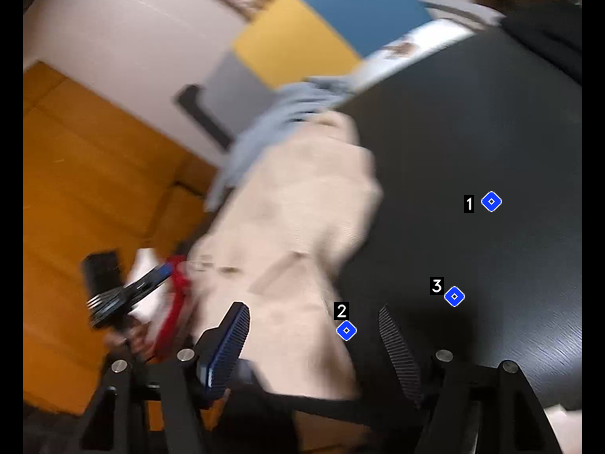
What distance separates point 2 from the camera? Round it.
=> 22 centimetres
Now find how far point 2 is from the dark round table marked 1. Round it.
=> 18 centimetres
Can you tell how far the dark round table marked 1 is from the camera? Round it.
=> 16 centimetres
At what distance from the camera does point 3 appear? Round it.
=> 16 centimetres
